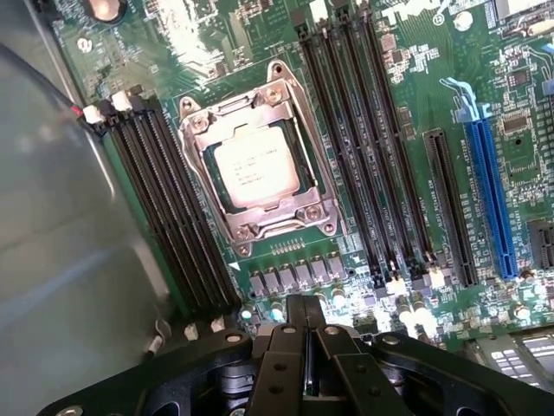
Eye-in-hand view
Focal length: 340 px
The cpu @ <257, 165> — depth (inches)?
It's 7.6 in away.

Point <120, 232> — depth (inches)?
It's 8.4 in away.

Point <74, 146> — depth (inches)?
It's 7.7 in away.

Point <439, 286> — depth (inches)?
It's 7.3 in away.

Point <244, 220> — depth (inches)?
It's 8.1 in away.

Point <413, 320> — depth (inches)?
It's 8.2 in away.

